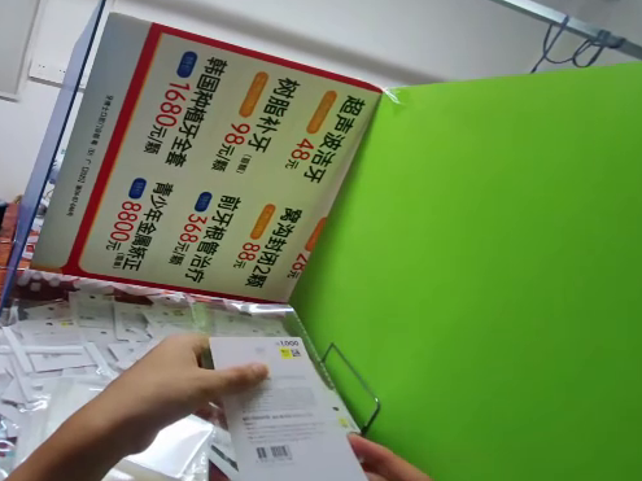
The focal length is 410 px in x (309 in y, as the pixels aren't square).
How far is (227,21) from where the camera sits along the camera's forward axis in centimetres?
182.3

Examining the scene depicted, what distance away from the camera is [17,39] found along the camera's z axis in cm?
131.6

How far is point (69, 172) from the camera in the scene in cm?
60.5

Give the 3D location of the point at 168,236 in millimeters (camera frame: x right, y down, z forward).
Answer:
(-281, -4, 749)

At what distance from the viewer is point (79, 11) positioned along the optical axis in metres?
1.409

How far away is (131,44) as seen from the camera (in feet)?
1.721

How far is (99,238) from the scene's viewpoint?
68.9 centimetres

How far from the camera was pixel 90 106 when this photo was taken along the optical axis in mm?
556

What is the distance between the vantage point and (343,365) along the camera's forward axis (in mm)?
710

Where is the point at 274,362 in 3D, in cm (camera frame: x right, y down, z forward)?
(-4.1, 13.2, 36.4)

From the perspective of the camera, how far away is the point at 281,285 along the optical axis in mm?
926
